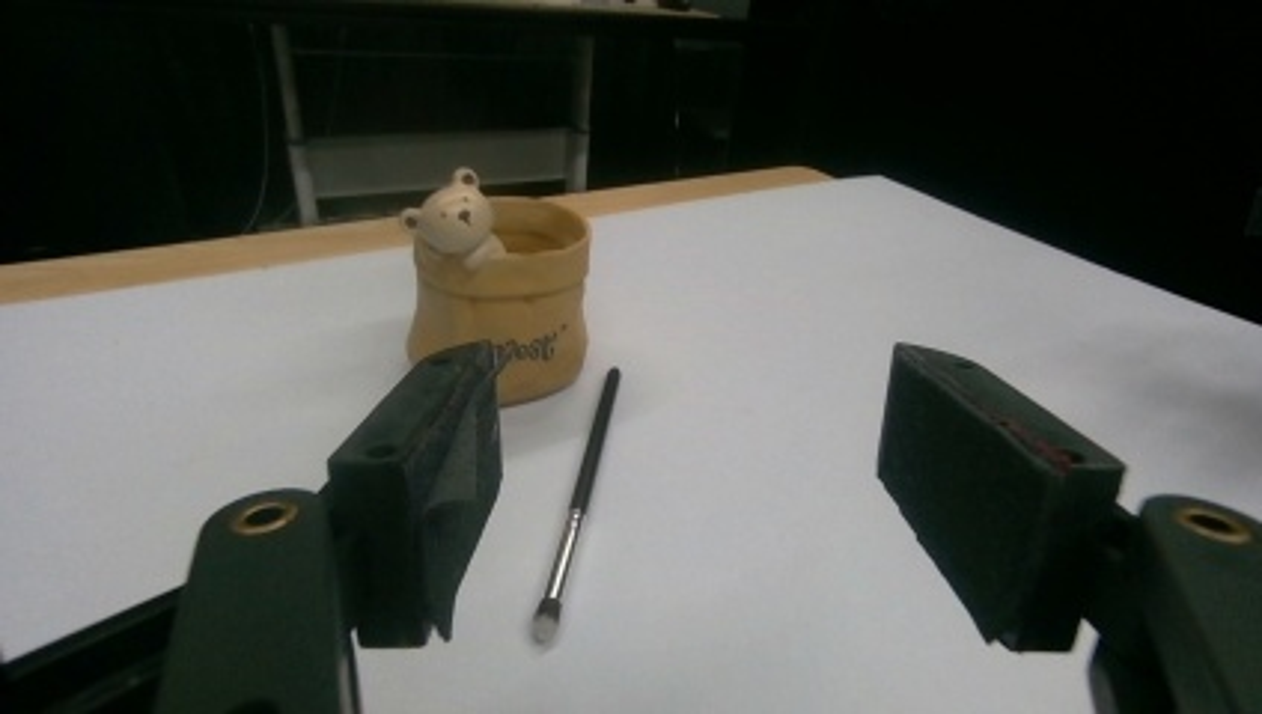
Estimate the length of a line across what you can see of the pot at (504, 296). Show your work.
True size: about 7.2 cm
Edge pixels: (417, 283), (584, 291)
Size in pixels = sqrt((584 - 417)^2 + (291 - 283)^2) = 167 px
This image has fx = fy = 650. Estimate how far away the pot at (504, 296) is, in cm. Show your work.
Distance = focal length * true size / size in pixels = 650 * 7.2 / 167 = 28.0 cm
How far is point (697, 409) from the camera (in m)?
0.319
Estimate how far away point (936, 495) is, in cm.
8.6
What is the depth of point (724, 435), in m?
0.304
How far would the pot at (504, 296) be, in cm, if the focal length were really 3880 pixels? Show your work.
Distance = focal length * true size / size in pixels = 3880 * 7.2 / 167 = 167.3 cm
